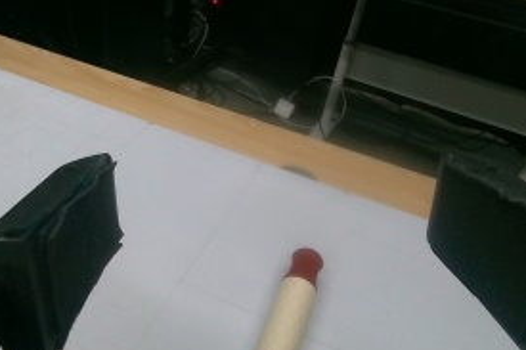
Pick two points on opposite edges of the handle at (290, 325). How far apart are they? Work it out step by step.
Real span ≈ 2.1 cm
Endpoints: (268, 318), (304, 330)
Span in the image = √((304 − 268)² + (330 − 318)²) = 38 px
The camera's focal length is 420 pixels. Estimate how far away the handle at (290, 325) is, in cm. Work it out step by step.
Distance = focal length × real span ÷ span in the image = 420 × 2.1 ÷ 38 = 23.2 cm
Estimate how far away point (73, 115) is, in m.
0.411
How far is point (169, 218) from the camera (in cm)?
31.6
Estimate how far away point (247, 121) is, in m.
0.478
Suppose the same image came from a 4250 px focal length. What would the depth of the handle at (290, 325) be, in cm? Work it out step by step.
Distance = focal length × real span ÷ span in the image = 4250 × 2.1 ÷ 38 = 234.9 cm
